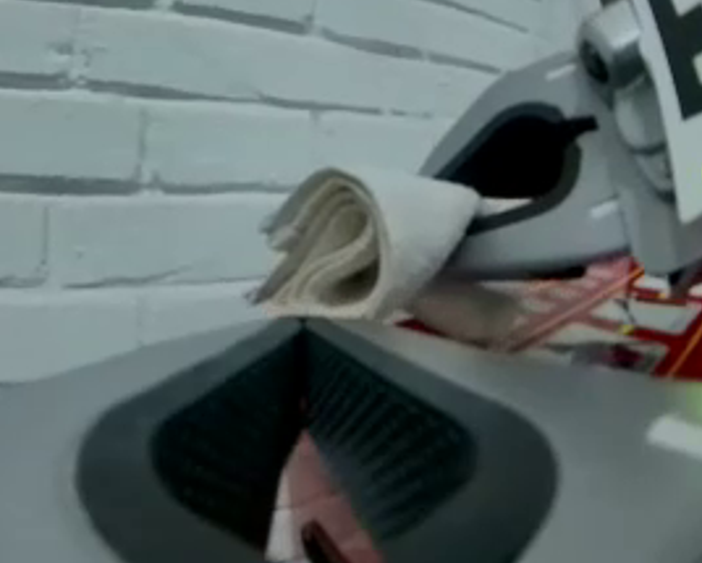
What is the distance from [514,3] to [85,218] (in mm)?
514

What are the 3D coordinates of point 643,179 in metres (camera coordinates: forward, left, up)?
(0.128, -0.105, 0.028)

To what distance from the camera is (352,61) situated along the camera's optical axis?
28.4cm

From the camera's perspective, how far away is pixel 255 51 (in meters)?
0.239

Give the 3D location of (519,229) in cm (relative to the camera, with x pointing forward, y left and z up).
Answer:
(16.2, -6.9, 1.8)

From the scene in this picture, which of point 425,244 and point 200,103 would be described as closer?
point 425,244

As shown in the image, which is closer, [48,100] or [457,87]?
[48,100]

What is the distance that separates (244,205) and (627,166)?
0.217 metres

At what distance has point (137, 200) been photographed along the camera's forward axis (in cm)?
22.1

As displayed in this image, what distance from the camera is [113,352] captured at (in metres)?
0.232

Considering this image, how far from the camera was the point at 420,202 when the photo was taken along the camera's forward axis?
147 millimetres

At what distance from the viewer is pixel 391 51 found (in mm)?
304

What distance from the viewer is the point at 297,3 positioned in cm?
24.8

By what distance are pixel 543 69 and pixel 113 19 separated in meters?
0.254

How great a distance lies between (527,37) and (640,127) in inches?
15.75

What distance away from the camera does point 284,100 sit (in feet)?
0.851

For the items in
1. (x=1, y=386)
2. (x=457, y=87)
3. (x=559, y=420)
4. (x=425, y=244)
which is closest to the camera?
(x=559, y=420)

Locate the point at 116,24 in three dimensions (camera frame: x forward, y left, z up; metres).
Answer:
(0.183, 0.149, 0.154)

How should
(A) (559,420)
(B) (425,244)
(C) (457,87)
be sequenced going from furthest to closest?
(C) (457,87) → (B) (425,244) → (A) (559,420)

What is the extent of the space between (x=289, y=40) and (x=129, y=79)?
124mm

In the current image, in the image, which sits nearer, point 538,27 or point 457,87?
point 457,87

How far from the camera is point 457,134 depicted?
19.1 centimetres

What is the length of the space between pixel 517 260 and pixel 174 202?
196 millimetres
